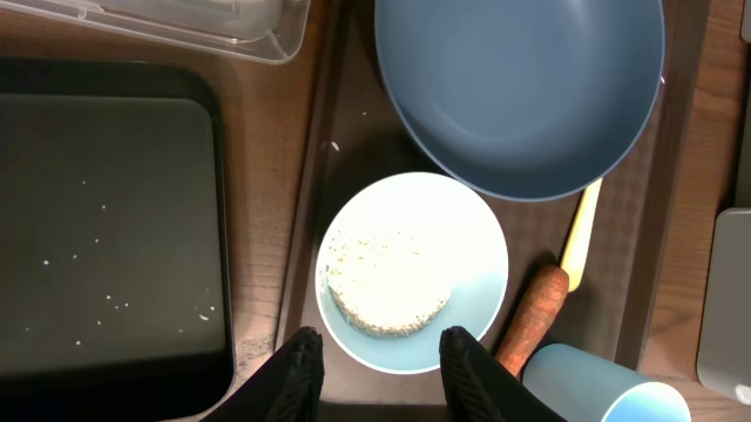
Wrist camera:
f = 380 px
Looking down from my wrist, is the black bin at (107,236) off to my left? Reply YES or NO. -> YES
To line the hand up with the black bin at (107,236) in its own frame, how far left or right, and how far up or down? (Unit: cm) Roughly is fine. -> 16 cm left, 4 cm down
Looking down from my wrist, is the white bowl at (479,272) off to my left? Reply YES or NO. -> NO
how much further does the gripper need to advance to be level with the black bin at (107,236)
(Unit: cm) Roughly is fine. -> about 12 cm
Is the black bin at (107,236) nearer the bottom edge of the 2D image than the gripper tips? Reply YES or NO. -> NO
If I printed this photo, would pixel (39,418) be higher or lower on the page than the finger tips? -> lower
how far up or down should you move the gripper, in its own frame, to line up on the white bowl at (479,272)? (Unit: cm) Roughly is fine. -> 8 cm down
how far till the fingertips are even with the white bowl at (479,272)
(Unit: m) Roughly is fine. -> about 0.14 m
